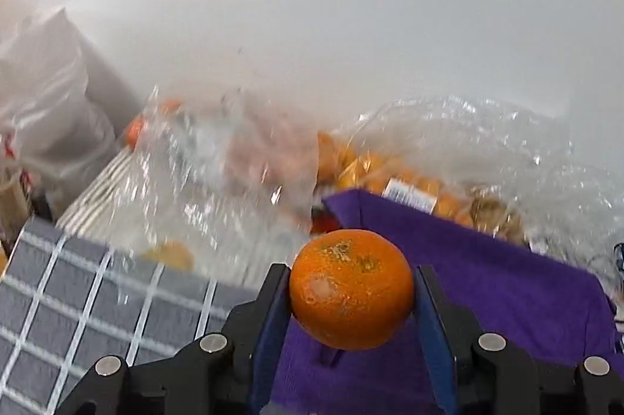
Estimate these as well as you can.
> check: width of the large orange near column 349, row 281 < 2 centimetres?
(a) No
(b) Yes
a
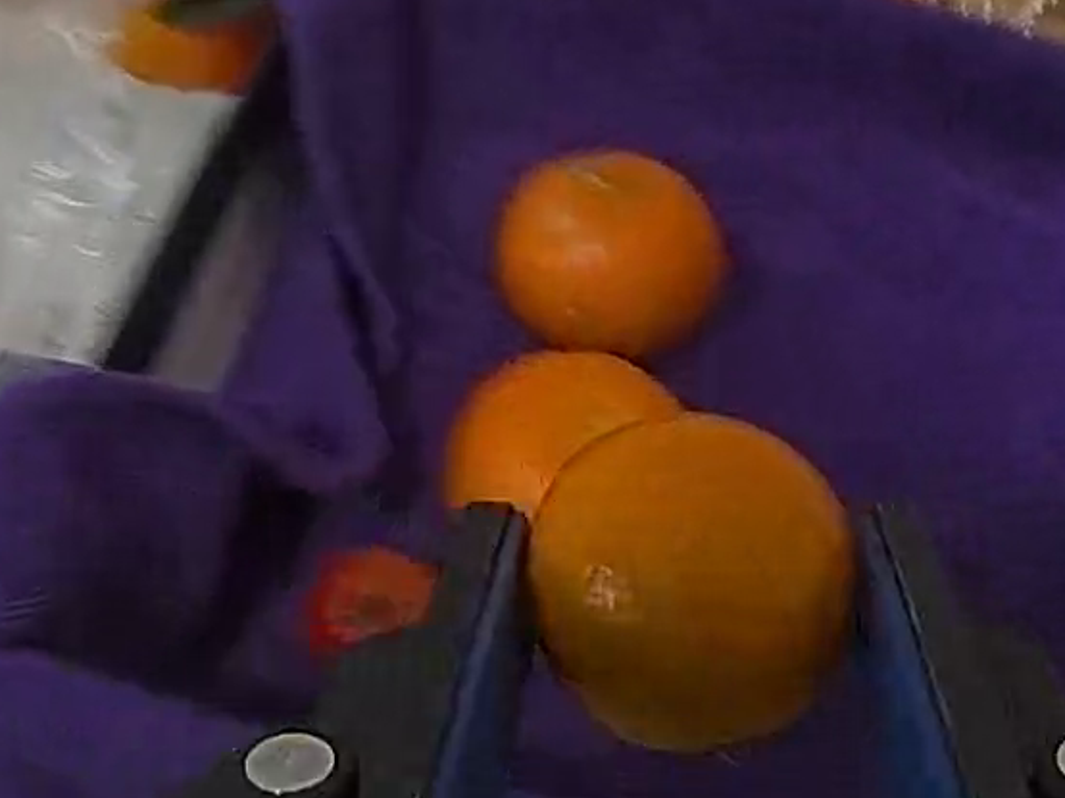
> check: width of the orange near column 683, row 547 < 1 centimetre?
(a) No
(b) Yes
a
